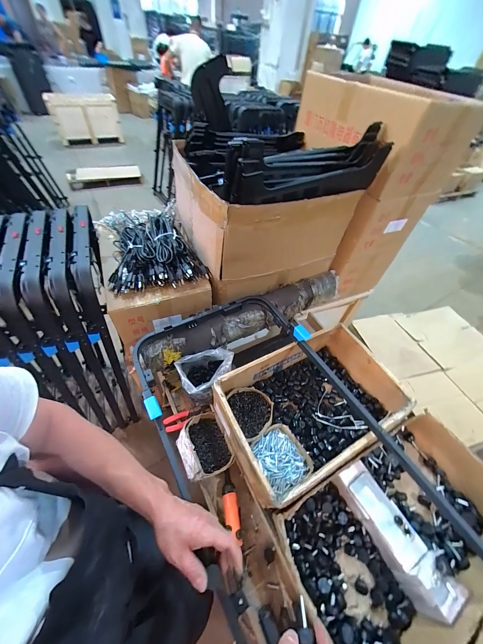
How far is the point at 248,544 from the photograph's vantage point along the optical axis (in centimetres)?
64.7

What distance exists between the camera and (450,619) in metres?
0.485

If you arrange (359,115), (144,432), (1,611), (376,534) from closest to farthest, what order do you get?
(1,611) < (376,534) < (359,115) < (144,432)

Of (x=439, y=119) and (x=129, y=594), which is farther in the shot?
(x=439, y=119)

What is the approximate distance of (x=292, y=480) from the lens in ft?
2.123

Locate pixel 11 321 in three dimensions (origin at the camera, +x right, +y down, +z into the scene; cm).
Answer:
(-63.2, -0.2, 66.5)

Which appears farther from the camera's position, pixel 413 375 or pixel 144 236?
pixel 413 375

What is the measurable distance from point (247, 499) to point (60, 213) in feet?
3.671

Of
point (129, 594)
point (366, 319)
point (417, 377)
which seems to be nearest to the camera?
point (129, 594)

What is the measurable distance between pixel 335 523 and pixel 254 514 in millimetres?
219

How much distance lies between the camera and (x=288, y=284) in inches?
38.55

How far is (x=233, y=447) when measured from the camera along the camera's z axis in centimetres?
71.2

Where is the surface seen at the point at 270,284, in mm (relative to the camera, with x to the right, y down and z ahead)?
(114, -146, 936)

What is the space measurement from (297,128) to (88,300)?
102.8 cm

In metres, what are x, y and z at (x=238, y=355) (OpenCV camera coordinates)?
(-0.013, 0.149, 1.071)

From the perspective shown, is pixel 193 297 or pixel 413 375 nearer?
pixel 193 297

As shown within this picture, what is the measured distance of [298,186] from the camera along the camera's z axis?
669 mm

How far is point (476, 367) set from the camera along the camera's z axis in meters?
1.681

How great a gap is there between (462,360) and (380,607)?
68.57 inches

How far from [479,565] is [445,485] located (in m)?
0.176

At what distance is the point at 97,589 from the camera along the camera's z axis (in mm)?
280

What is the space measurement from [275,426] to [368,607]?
426mm

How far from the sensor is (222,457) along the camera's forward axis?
0.731 m
